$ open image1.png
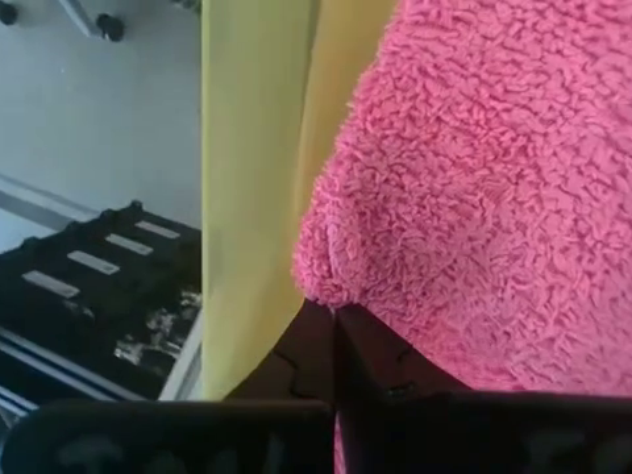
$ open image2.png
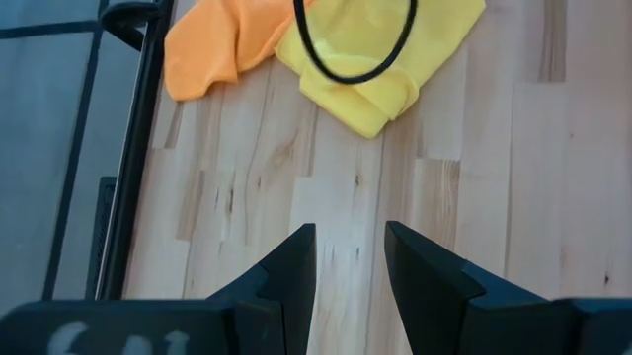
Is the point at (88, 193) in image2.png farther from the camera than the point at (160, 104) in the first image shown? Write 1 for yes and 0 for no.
1
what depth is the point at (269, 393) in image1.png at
0.060 m
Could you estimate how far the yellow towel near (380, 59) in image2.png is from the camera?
0.339 m
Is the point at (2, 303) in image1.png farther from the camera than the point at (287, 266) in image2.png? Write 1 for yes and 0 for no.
1
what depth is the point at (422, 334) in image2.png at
0.076 m
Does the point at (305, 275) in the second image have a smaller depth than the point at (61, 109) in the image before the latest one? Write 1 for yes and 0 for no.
1
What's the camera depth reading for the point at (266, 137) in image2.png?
0.388 m
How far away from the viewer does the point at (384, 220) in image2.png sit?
0.331 m
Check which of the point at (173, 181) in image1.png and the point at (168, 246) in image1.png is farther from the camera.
The point at (173, 181) in image1.png
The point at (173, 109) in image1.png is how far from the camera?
1.070 m
